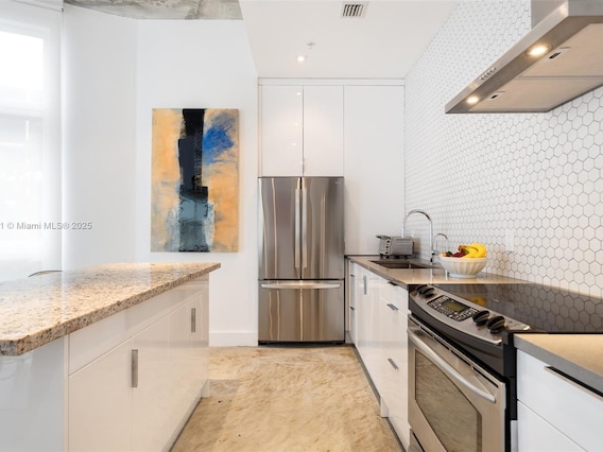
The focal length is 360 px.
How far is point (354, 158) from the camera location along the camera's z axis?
12.6 feet

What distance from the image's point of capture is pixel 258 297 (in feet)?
12.0

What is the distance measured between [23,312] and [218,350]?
2.72m

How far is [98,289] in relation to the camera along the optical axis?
4.64ft

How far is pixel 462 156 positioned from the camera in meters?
2.45

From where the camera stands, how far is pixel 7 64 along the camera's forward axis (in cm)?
323

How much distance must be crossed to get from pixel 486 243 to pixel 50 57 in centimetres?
414

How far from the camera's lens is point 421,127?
3298 mm

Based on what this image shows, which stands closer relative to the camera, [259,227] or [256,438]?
[256,438]

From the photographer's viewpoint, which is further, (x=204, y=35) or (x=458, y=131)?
(x=204, y=35)

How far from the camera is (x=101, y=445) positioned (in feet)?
3.59

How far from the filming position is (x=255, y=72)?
3.78 m

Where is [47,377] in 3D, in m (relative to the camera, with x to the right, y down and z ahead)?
(-0.64, 0.38, 0.90)

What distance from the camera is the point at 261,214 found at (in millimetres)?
3587

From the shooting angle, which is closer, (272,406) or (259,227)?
(272,406)

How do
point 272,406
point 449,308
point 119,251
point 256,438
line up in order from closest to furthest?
point 449,308
point 256,438
point 272,406
point 119,251

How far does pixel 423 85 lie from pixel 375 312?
2.12 meters

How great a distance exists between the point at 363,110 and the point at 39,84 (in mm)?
3195

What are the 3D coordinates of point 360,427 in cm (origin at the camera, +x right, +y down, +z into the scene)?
(35, 119, 214)

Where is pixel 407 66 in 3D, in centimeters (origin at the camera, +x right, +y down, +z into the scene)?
(104, -157, 355)

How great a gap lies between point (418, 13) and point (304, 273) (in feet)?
7.84

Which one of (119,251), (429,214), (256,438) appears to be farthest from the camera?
(119,251)

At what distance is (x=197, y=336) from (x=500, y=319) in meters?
1.77
